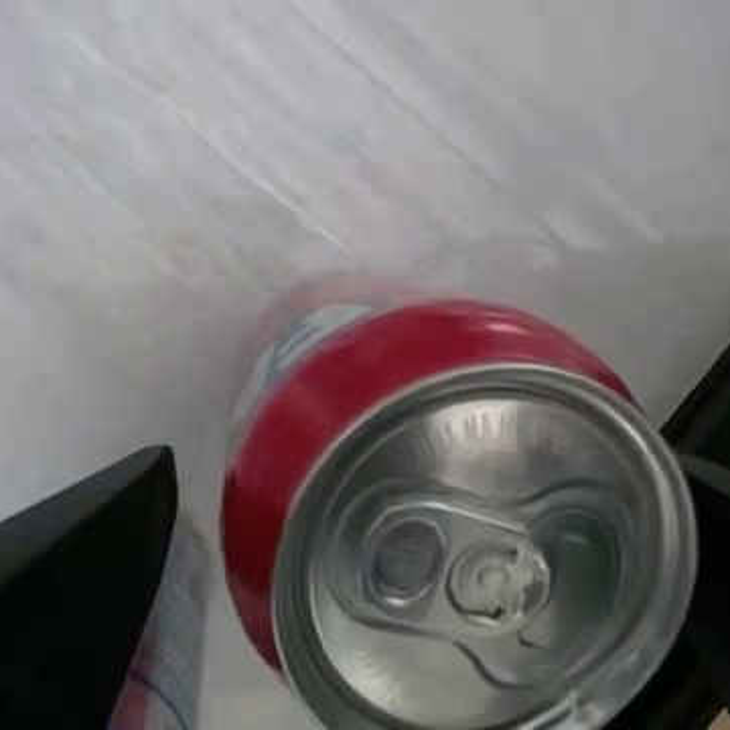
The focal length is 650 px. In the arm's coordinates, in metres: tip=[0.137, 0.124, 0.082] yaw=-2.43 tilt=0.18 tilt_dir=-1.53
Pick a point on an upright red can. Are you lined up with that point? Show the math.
Upright red can: pixel (467, 516)
Going straight down, the gripper lands at: (416, 474)
Error right in the picture ≈ 0.001 m
Error up in the picture ≈ 0.004 m
Picture right, in the arm's axes = (cos(yaw), sin(yaw)) = (cos(-2.43), sin(-2.43)) = (-0.757, -0.653)
Picture up, in the arm's axes = (-sin(yaw), cos(yaw)) = (0.653, -0.757)
Move = error right · picture right + error up · picture up = 0.001 · (-0.757, -0.653) + 0.004 · (0.653, -0.757) = (0.002, -0.004) m
New position = tip + move = (0.137, 0.124) + (0.002, -0.004) = (0.139, 0.120) m
Length of the move = √(0.002² + (-0.004)²) = 0.004 m
Lined up (within 0.02 m)? 0.004 < 0.02, so yes
